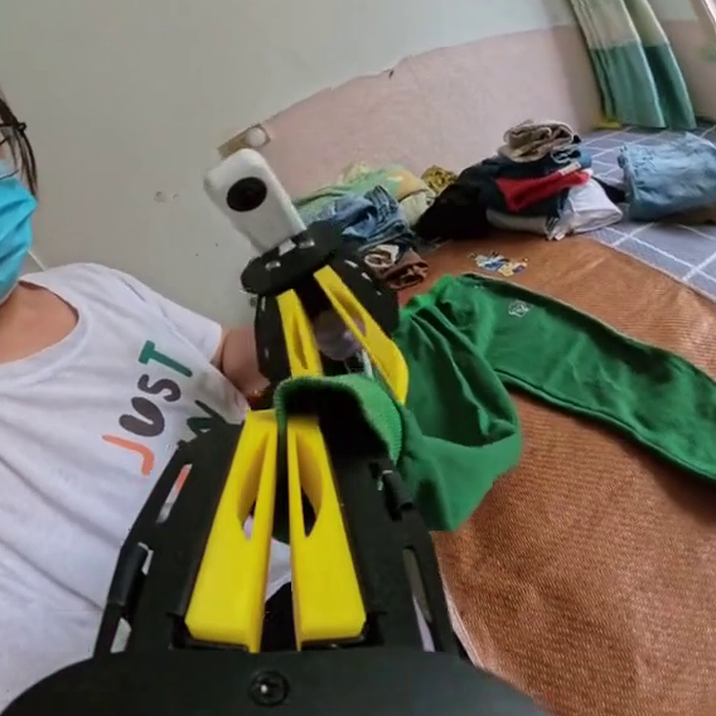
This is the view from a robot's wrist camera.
The distance between the lens and the surface at [571, 251] is 85.1 centimeters.
Weighing the surface at [419, 301] against the surface at [189, 145] for camera distance, the nearer is the surface at [419, 301].
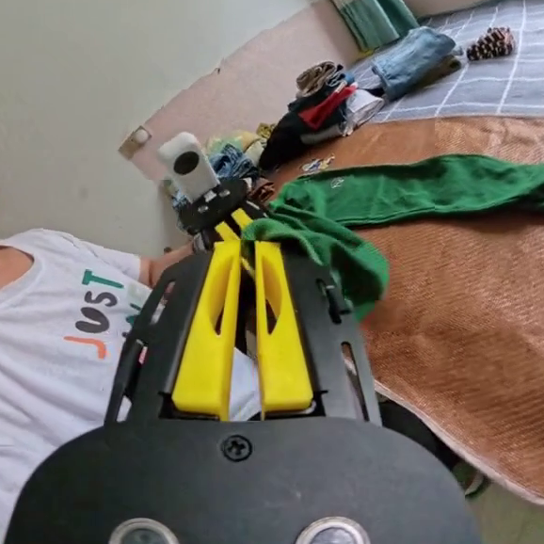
The distance between the lens and the surface at [297, 191] is 87.9 centimeters.
Weighing the surface at [419, 115] against the surface at [299, 14] for camera distance, the nearer is the surface at [419, 115].
